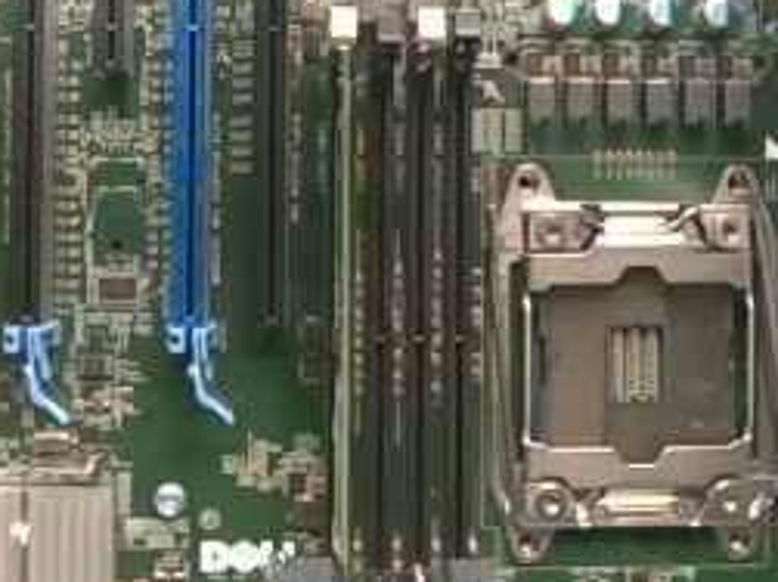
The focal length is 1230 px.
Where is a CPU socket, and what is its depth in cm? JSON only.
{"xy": [630, 332], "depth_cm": 32.3}
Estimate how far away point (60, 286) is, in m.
0.321
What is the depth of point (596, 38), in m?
0.328
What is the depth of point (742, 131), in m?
0.329
